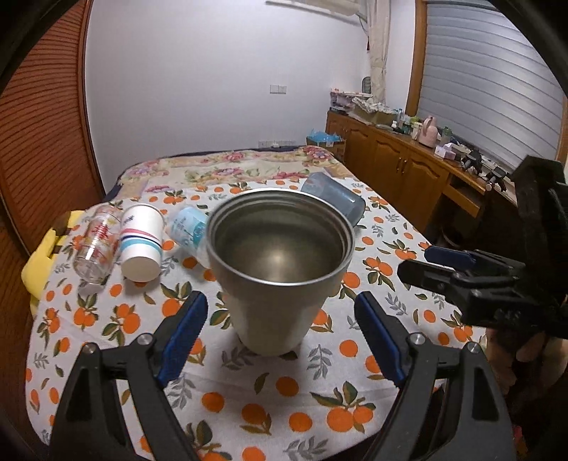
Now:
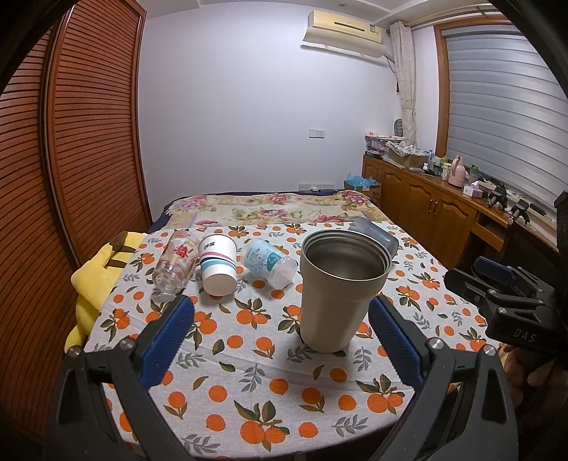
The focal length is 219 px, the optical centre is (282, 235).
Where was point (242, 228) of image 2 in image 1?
[180, 192]
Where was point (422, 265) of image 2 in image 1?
[395, 230]
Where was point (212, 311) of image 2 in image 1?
[135, 303]
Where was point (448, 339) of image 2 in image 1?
[430, 327]
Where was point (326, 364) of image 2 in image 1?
[270, 372]
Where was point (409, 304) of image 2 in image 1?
[380, 282]
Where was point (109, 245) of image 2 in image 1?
[52, 231]
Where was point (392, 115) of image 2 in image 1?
[360, 72]
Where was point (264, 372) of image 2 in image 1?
[194, 384]
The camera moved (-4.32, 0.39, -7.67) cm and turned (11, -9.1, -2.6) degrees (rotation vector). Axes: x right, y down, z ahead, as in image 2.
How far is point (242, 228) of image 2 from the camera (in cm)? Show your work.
Match in image 1: (180, 192)
Lens distortion: too large to triangulate
Estimated depth ≈ 51.9 cm
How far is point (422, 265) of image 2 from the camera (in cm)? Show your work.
Match in image 1: (395, 230)
Lens distortion: too large to triangulate
Estimated depth ≈ 40.2 cm
